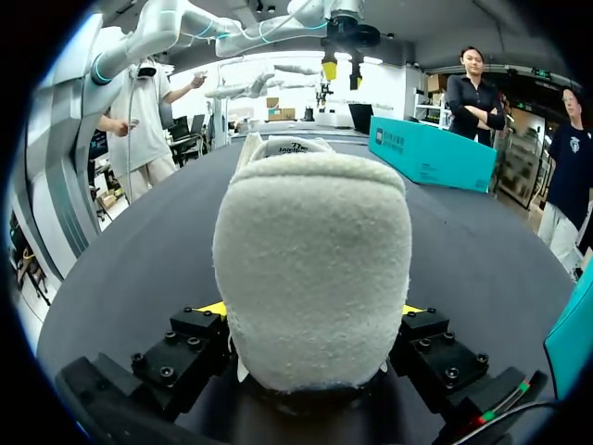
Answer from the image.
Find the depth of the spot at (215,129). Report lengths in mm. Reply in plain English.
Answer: From where the picture was taken, the spot at (215,129) is about 1799 mm away.
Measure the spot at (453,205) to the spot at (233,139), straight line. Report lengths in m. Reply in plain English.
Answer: The distance separating the spot at (453,205) and the spot at (233,139) is roughly 1.271 m.
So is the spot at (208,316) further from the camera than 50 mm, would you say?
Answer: Yes
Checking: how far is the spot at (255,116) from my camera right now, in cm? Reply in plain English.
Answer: Seen from the camera, the spot at (255,116) lies at a depth of 366.6 cm.
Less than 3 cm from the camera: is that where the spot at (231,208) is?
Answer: No
